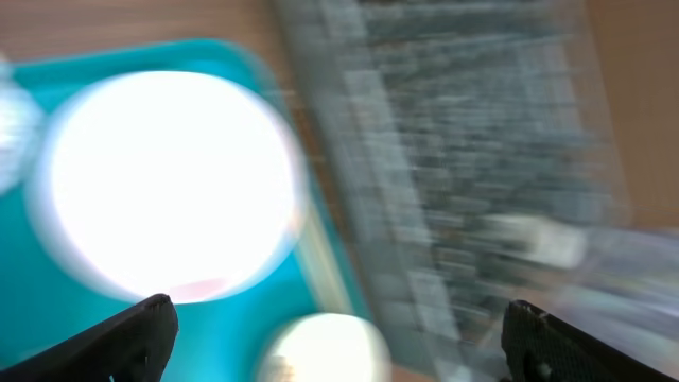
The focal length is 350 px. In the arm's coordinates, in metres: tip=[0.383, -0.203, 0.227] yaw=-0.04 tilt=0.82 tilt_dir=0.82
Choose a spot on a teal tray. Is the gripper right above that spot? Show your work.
Teal tray: pixel (50, 308)
Spot straight below the gripper: (178, 260)
Offset right in the picture ≈ -0.080 m
Offset up in the picture ≈ -0.030 m
Picture right, in the arm's axes = (cos(yaw), sin(yaw)) = (cos(-0.04), sin(-0.04)) = (0.999, -0.040)
Picture up, in the arm's axes = (-sin(yaw), cos(yaw)) = (0.040, 0.999)
Move = offset right × picture right + offset up × picture up = -0.080 × (0.999, -0.040) + (-0.030) × (0.040, 0.999) = (-0.081, -0.027) m
Target = tip + move = (0.383, -0.203) + (-0.081, -0.027) = (0.302, -0.230) m
Length of the move = √((-0.081)² + (-0.027)²) = 0.085 m
Lined up (within 0.02 m)? 0.085 ≥ 0.02, so no
